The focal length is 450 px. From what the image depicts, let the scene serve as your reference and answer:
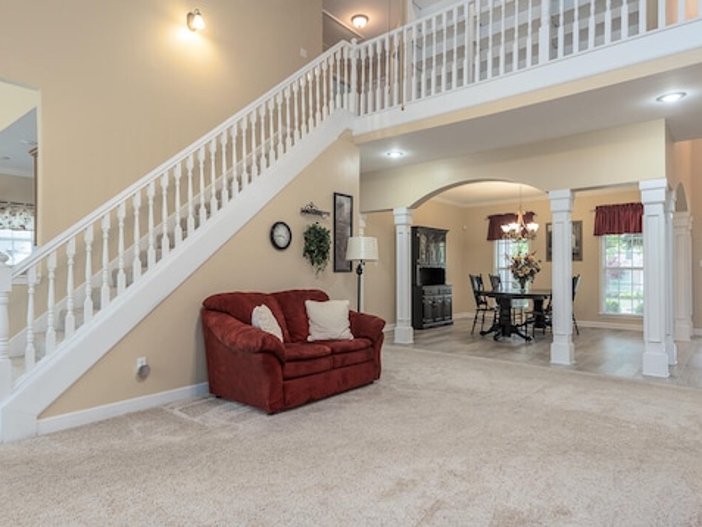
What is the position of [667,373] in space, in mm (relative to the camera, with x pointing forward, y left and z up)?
(4698, -3216, -1119)

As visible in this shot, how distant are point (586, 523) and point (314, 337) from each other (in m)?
2.60

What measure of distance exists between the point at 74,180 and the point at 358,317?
2.83 meters

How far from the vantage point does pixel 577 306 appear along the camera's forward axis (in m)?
9.33

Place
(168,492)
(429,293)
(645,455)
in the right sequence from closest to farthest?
(168,492)
(645,455)
(429,293)

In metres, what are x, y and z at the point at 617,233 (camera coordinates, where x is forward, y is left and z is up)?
(8.67, -5.00, 0.56)

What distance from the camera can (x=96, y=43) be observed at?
4.06 metres

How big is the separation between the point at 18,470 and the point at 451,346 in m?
5.30

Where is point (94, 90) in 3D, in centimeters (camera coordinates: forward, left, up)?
(403, 232, 156)

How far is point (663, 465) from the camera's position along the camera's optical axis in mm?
2545

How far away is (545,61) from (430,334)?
4712 millimetres

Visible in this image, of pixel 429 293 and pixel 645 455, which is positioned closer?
pixel 645 455

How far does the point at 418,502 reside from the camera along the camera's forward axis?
211cm

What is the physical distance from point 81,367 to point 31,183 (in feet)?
17.2

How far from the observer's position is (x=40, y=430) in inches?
112

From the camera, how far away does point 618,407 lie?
3645 millimetres

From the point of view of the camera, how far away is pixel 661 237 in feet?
15.5

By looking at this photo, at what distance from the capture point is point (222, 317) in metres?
3.59

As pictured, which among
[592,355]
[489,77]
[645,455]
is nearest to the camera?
[645,455]

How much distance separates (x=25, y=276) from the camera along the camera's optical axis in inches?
127

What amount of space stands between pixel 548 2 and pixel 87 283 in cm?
461

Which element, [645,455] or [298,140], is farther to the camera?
[298,140]

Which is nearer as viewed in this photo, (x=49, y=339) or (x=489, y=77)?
(x=49, y=339)
